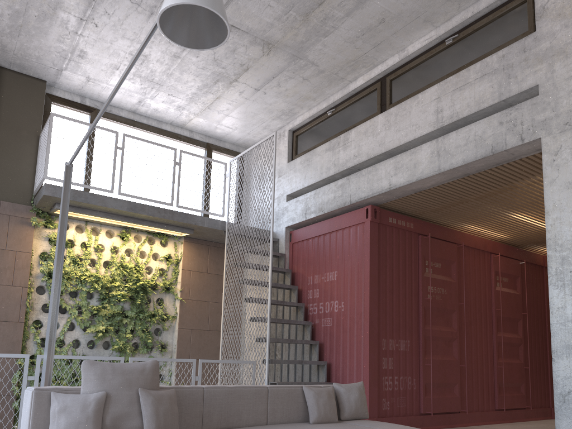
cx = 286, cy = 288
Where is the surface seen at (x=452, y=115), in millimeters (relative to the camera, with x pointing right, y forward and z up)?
(1933, 5680, 1999)

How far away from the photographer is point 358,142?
6.99 m

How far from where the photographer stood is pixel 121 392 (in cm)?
337

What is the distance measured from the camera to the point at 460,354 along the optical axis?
303 inches

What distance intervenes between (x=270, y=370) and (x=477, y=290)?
370cm

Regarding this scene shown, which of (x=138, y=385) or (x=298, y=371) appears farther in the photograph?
(x=298, y=371)

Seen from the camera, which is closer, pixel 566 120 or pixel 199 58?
pixel 566 120

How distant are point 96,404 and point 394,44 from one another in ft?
18.6

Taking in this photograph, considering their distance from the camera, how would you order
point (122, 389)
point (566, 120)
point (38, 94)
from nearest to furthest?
point (122, 389) < point (566, 120) < point (38, 94)

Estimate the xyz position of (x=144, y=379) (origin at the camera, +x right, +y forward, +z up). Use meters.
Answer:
(-1.01, 3.50, -0.65)

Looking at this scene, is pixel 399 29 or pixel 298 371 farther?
pixel 298 371

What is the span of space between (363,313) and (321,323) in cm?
89

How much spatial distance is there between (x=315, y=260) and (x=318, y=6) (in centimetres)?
346

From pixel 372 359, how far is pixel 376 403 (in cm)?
57

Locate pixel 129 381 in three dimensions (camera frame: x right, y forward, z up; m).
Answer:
(-1.09, 3.42, -0.65)

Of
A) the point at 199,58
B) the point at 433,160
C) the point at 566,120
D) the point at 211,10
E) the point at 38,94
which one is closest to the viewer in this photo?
the point at 211,10

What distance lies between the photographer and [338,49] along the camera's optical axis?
6507mm

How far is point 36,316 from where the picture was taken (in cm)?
715

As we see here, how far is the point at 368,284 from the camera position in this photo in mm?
6648

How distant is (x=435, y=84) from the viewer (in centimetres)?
604

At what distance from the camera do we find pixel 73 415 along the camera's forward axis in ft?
10.4

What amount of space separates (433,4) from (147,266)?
5.58 metres

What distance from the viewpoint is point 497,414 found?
26.4 ft
